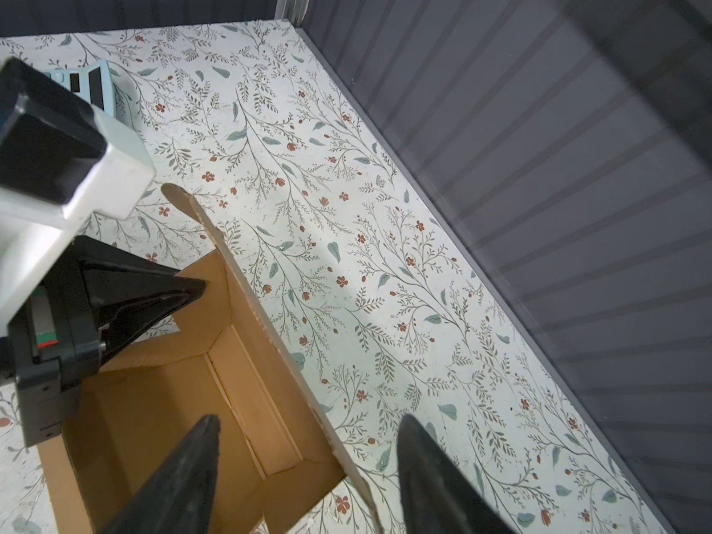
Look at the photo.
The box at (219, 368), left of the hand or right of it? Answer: left
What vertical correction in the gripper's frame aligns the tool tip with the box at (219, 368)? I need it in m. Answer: down: 0.143
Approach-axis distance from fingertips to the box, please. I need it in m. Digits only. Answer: 0.170
